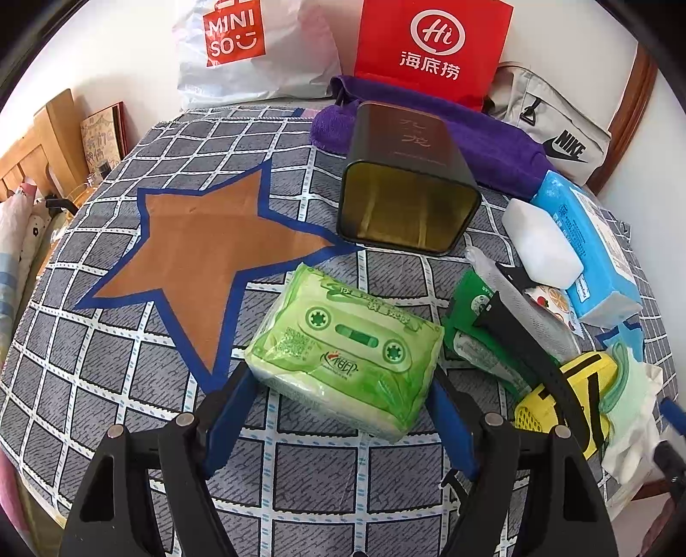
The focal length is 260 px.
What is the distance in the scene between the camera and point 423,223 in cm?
15.2

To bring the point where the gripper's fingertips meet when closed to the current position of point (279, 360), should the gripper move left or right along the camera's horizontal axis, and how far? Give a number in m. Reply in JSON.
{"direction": "left", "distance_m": 0.022}

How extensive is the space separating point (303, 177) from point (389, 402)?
17.9 cm

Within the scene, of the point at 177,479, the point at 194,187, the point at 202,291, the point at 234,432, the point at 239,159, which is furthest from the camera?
the point at 239,159

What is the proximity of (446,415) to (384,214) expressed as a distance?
11.5 cm

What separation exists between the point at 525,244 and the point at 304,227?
172 mm

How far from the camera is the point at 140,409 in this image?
10.0 centimetres

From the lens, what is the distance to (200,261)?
14.8 cm

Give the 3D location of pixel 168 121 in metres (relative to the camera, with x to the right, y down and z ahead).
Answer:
(-0.235, -0.244, 0.246)

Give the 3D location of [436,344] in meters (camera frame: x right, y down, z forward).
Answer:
(0.041, 0.020, 0.104)

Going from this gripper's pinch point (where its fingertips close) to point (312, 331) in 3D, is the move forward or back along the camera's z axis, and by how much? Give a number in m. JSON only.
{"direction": "back", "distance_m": 0.031}

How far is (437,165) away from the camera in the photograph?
0.127m

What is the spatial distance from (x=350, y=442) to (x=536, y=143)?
0.509 metres

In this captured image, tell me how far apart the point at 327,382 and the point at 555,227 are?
0.753 feet

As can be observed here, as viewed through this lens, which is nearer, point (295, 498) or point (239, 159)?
point (295, 498)

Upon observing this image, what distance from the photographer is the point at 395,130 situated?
0.145m

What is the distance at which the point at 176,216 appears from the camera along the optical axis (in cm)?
16.5

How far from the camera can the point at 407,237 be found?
6.47 inches

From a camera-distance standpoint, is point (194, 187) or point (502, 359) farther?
point (194, 187)

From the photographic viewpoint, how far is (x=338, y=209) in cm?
15.4

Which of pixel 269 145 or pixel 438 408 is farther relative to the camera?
pixel 269 145

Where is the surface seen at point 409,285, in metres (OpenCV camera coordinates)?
(0.043, -0.008, 0.157)

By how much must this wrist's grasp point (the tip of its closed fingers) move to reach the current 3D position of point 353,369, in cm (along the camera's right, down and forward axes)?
(0.6, -0.8, -3.6)

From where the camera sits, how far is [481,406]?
122mm

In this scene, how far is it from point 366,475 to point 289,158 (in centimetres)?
24.3

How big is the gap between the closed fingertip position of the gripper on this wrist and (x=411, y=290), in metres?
0.064

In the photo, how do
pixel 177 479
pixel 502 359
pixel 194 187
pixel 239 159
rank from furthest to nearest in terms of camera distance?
pixel 239 159 → pixel 194 187 → pixel 502 359 → pixel 177 479
